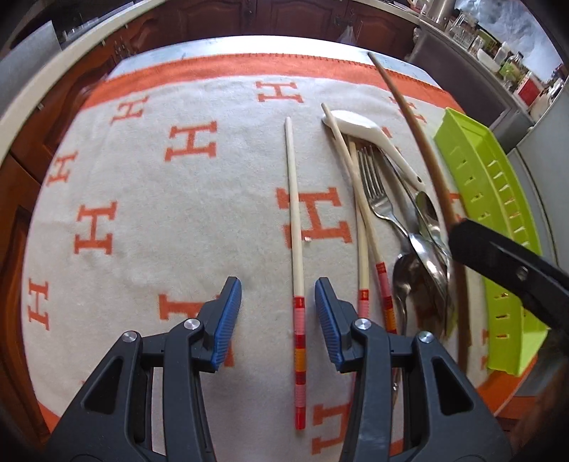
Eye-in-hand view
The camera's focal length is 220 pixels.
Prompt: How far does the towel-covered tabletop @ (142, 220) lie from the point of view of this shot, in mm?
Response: 138 mm

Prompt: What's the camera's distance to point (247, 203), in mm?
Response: 150 mm

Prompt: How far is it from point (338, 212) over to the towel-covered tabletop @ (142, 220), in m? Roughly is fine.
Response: 0.14 m

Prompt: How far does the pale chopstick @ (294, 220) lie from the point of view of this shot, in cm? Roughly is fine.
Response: 15 cm

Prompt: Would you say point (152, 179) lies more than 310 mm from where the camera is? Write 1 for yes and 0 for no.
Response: 0

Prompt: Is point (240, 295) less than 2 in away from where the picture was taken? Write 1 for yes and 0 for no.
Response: 0

